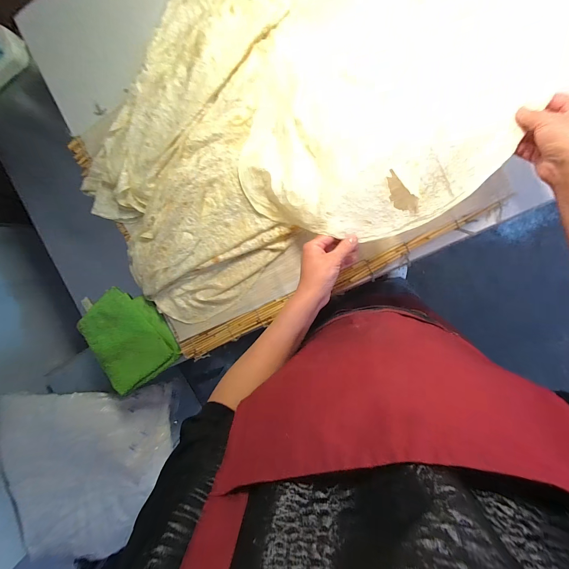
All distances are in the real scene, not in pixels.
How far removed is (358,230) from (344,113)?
7.80 inches

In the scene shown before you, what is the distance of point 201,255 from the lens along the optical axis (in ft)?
1.844

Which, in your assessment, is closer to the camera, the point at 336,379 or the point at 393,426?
the point at 393,426

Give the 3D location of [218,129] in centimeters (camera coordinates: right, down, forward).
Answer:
(-12.2, -29.0, 51.4)

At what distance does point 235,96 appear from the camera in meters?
0.501

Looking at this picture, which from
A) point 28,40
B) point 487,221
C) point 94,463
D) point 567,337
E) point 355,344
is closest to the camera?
point 355,344

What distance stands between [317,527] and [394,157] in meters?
0.453

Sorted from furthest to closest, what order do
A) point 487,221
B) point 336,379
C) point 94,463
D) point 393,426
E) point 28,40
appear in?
point 94,463 → point 28,40 → point 487,221 → point 336,379 → point 393,426

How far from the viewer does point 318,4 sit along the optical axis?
0.470 m

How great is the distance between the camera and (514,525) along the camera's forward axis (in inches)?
5.70

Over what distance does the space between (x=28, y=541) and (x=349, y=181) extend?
1.333m

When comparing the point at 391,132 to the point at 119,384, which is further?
the point at 119,384

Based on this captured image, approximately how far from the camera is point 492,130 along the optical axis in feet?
1.303

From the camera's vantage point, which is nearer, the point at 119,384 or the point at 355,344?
the point at 355,344

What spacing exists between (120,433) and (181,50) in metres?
0.954

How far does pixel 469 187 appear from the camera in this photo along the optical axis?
0.410 m

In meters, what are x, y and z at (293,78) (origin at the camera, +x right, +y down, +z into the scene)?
(0.015, -0.361, 0.483)

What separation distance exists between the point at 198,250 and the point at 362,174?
34.1 cm

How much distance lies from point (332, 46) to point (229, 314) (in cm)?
52.4

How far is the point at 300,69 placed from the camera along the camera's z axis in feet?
1.571

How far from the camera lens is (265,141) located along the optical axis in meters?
0.497

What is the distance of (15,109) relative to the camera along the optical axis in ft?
2.341

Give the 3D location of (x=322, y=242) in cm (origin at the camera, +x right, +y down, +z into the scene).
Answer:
(6.3, -6.9, 44.9)
